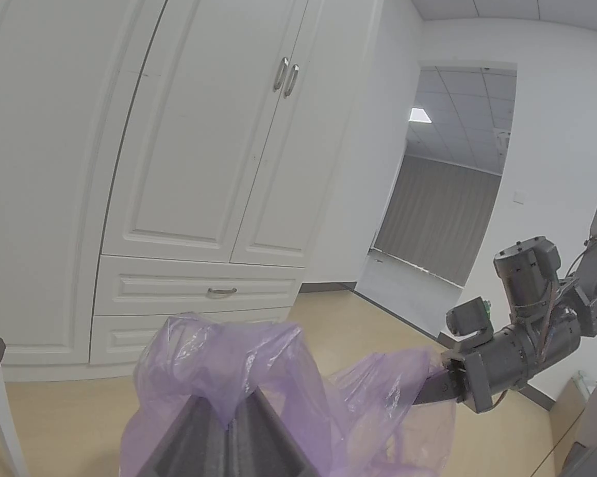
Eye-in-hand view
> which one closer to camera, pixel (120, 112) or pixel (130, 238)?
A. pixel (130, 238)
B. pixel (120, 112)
B
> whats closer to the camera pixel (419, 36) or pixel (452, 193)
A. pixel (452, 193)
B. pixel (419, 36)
B
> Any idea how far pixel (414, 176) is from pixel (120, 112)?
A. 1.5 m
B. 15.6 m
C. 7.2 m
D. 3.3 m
C
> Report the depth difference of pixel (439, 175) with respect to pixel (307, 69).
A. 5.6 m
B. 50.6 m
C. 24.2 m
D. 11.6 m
A
